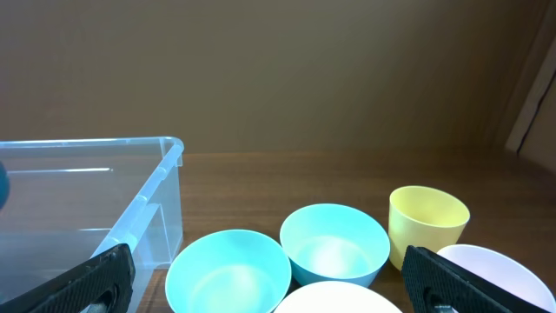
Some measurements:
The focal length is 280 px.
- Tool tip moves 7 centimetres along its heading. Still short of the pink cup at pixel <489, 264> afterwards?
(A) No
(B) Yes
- B
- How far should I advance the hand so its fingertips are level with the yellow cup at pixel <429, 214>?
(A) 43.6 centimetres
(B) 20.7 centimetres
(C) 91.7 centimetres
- B
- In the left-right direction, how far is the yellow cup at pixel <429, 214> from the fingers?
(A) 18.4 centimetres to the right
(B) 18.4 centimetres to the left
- A
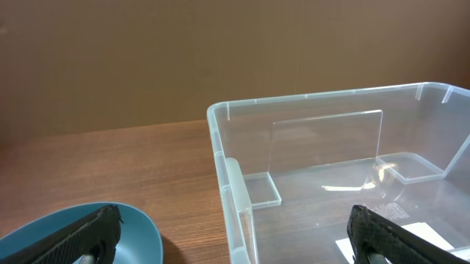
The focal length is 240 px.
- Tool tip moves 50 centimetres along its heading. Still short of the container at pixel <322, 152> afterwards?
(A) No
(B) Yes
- A
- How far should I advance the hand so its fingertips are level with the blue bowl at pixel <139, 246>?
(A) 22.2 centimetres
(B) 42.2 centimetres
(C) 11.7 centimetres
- C
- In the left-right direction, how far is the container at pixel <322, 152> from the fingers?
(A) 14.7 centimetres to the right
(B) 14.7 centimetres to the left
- A
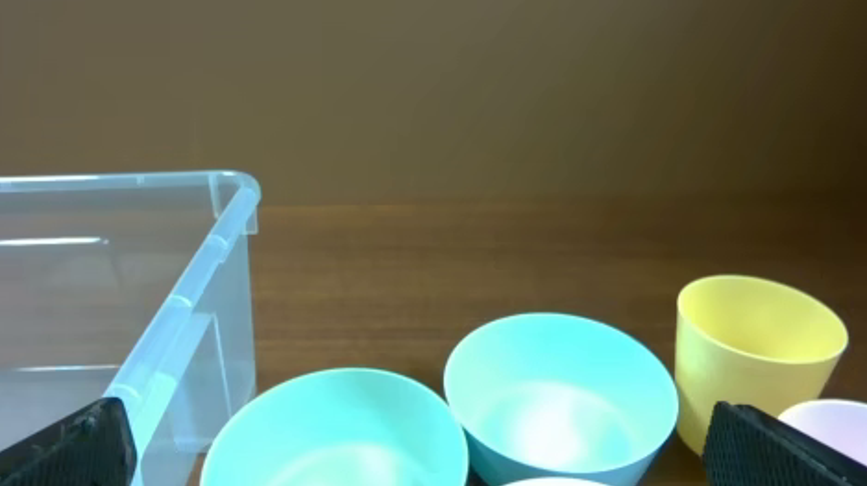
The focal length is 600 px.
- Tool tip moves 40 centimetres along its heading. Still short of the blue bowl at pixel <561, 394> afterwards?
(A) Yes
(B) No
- B
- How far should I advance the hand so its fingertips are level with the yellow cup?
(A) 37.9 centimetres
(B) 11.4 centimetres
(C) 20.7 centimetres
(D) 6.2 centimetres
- C
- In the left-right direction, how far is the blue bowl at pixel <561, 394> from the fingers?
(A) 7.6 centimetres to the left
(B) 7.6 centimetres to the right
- B
